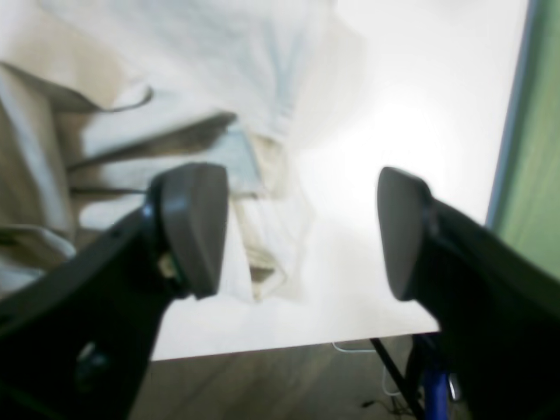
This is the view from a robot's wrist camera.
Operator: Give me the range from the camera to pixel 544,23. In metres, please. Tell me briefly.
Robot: 0.180 meters, roughly.
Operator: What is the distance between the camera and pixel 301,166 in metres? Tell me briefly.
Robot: Approximately 0.194 meters.
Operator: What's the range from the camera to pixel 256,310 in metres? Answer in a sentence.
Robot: I'd estimate 0.219 meters.
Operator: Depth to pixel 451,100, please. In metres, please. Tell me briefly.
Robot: 0.192 meters, roughly.
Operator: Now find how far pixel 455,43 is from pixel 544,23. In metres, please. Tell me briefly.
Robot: 0.057 meters or so.
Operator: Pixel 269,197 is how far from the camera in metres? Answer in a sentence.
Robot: I'd say 0.197 meters.
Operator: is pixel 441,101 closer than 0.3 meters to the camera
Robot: yes
